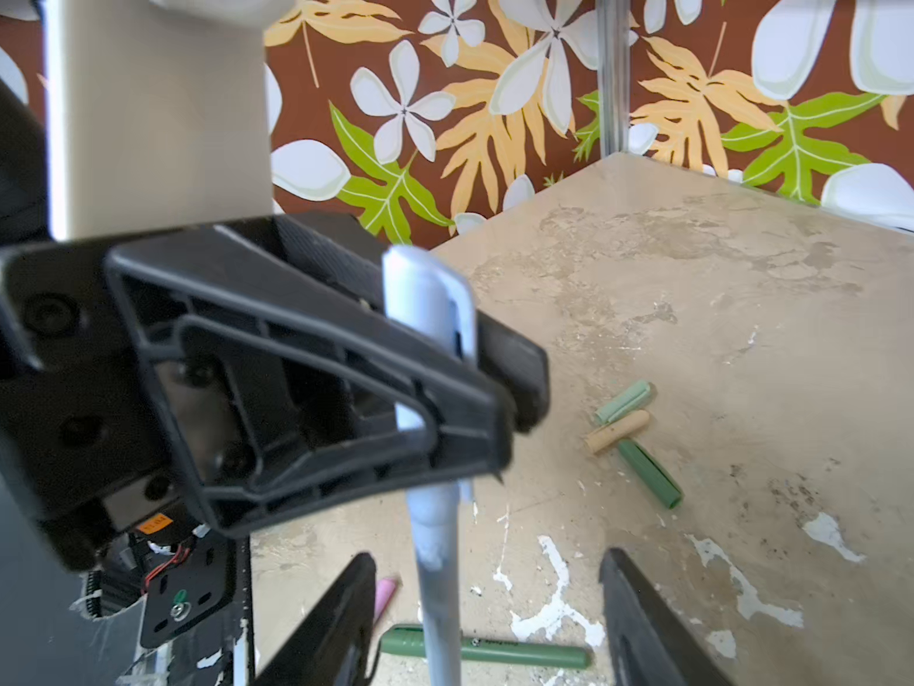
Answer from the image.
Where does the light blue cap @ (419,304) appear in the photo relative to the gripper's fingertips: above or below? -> Above
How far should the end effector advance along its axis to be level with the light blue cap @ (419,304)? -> 0.7 cm
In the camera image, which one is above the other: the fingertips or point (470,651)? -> The fingertips
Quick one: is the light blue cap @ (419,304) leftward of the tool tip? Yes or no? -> Yes
